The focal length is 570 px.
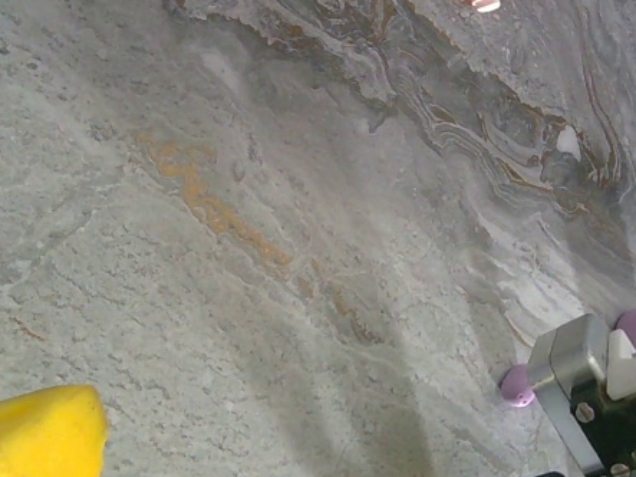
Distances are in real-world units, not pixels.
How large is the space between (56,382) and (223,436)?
5.8 centimetres

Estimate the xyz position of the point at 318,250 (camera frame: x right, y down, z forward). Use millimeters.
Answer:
(0, 5, 226)

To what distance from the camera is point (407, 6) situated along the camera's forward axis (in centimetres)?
25.1

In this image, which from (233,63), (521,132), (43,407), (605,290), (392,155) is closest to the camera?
(43,407)

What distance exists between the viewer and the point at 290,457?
0.218 m

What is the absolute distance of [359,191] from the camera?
0.236m

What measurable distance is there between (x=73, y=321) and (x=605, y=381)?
6.47 inches

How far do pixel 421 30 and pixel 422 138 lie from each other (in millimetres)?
51

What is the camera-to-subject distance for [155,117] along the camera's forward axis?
0.197 meters

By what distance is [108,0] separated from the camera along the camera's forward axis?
19.0cm

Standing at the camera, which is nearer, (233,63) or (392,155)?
(233,63)

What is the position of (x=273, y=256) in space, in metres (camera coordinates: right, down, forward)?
(-0.016, 0.006, 0.217)

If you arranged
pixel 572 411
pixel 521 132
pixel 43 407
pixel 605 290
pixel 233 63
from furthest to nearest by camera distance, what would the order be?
pixel 605 290, pixel 521 132, pixel 233 63, pixel 572 411, pixel 43 407

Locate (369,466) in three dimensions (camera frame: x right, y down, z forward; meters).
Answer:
(0.022, 0.093, 0.235)

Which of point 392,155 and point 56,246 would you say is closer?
point 56,246

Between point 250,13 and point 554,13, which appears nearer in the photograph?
point 250,13

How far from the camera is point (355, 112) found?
23.6 cm

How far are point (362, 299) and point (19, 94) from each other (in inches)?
5.58

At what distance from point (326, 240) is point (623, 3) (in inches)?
10.59

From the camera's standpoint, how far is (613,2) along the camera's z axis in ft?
1.081

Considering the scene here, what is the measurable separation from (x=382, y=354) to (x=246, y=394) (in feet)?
0.199

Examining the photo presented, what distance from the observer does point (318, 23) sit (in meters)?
0.228

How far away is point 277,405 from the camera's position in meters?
0.217
